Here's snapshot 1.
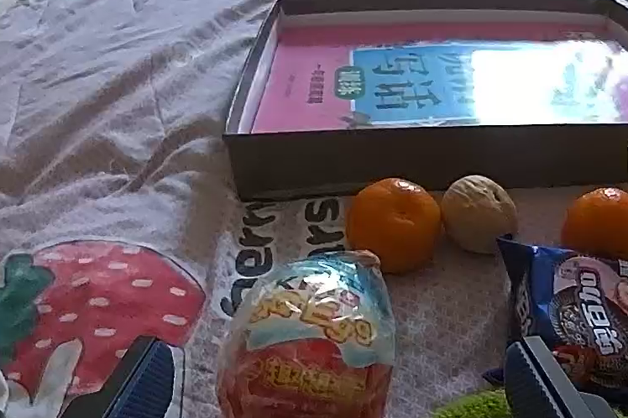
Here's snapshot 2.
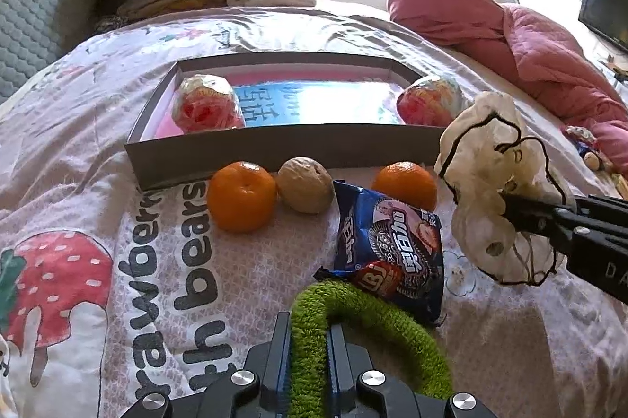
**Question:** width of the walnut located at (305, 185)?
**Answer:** roughly 30 mm

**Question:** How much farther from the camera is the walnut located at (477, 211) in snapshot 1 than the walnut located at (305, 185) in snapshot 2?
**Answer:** 48 mm

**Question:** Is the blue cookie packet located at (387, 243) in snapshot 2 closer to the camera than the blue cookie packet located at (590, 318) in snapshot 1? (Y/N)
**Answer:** Y

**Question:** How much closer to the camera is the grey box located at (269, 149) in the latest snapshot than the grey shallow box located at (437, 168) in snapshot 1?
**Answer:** 61 mm

